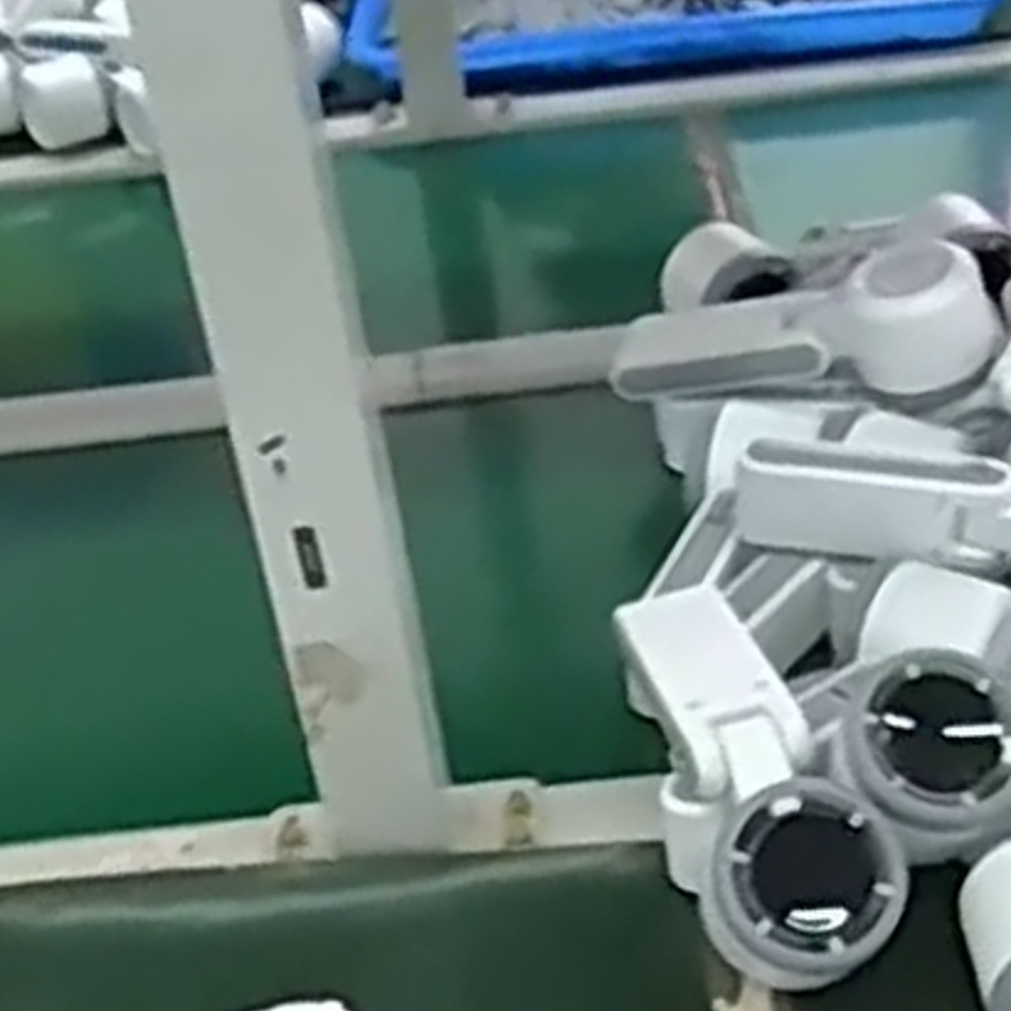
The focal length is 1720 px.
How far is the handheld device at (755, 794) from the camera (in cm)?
57.5
